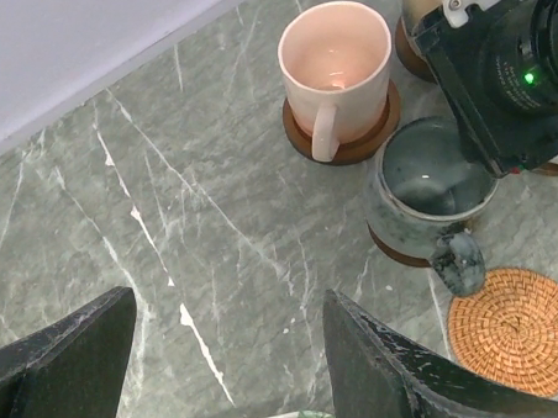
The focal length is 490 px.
Operator: Need the farther of the point at <524, 409> and the point at <212, 254> from the camera.
Robot: The point at <212, 254>.
Operator: need distance the point at <324, 365> to the point at <388, 247>
(in mm)
Robot: Approx. 112 mm.
Operator: Tell me how far into the scene the point at <190, 122> sits, measured from the camera. (in mm)
Robot: Approx. 506 mm.
Operator: Estimate how far from the lens the point at <324, 365> is. (in mm)
Robot: Approx. 390 mm.
